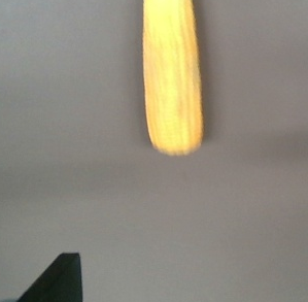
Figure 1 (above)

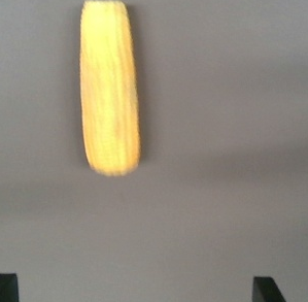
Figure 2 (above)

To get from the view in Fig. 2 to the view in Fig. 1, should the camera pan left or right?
left

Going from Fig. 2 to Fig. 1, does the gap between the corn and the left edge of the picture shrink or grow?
grow

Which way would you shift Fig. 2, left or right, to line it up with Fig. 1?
right

